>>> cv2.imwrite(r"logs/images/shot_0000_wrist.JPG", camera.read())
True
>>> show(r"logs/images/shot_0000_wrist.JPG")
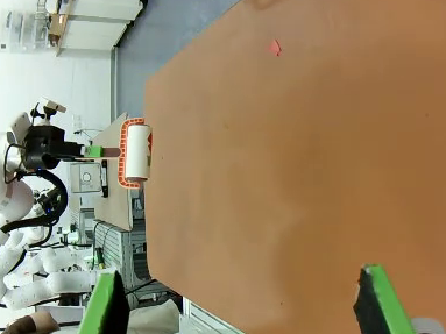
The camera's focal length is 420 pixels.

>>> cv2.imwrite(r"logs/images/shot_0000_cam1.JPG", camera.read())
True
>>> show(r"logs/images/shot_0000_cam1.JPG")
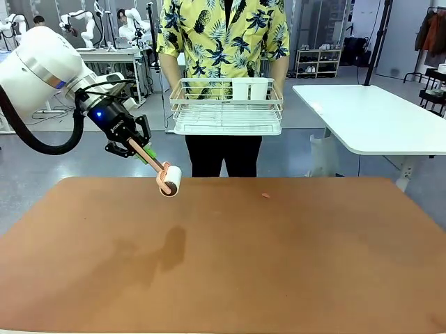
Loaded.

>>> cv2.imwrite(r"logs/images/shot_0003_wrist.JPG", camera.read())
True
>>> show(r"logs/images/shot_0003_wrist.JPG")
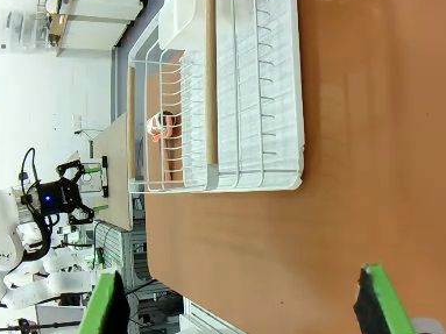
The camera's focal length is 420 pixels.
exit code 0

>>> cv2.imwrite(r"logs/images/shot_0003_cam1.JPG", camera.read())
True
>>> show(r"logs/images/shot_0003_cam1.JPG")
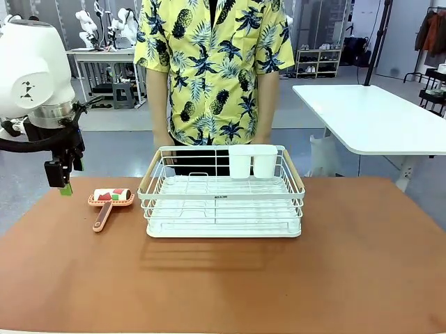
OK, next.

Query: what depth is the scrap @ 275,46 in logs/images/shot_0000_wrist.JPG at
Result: ~2.1 feet.
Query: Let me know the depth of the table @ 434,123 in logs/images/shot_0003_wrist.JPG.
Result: ~1.2 feet.
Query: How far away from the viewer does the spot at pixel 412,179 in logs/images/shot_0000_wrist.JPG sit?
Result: ~1.3 feet.
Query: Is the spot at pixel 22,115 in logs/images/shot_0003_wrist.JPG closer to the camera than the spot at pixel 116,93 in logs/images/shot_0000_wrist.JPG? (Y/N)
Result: Y.
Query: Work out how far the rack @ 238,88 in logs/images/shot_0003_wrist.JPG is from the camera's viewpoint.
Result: ~2.3 feet.
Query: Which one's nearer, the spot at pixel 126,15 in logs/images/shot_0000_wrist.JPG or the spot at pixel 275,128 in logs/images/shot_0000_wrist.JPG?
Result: The spot at pixel 275,128 in logs/images/shot_0000_wrist.JPG.
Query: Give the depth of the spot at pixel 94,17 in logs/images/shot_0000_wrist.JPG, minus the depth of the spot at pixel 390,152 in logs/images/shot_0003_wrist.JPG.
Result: 10.7 feet.
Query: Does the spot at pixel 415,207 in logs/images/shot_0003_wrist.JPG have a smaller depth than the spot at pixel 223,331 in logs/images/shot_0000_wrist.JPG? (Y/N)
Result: Y.
